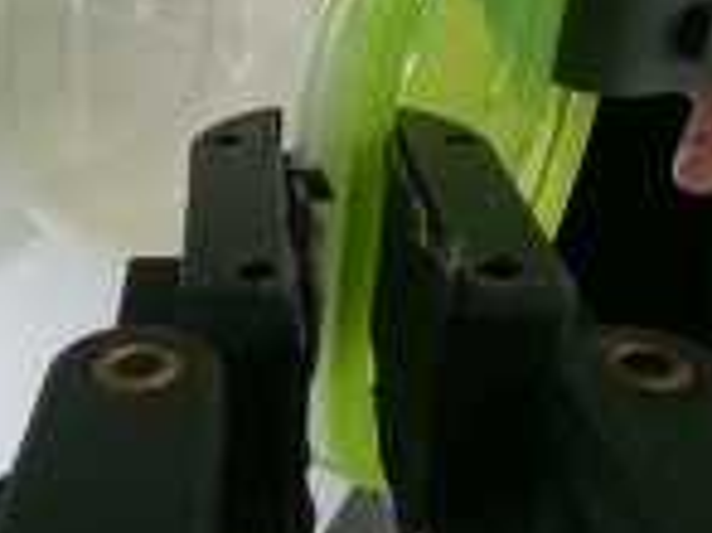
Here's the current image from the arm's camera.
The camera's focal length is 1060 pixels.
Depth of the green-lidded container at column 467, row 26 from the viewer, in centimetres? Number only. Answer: 16.9
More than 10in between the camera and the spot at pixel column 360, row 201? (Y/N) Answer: N
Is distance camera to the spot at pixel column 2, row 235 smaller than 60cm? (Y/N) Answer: Y
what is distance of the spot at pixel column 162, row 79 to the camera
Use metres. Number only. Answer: 0.156
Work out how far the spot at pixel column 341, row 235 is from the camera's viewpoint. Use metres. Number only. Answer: 0.107
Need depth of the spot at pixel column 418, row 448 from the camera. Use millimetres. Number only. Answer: 85
